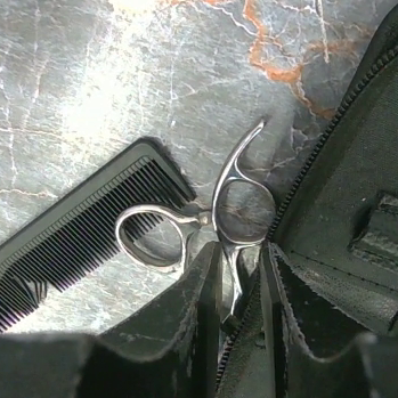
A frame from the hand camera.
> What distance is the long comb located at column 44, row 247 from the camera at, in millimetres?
168 millimetres
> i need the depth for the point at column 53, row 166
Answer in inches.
6.1 inches
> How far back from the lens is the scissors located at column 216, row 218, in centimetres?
15.3 centimetres
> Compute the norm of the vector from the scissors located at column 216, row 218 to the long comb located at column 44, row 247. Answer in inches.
2.5 inches
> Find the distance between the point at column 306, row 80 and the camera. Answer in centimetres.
13.0 centimetres
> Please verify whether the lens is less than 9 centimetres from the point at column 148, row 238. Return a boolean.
false
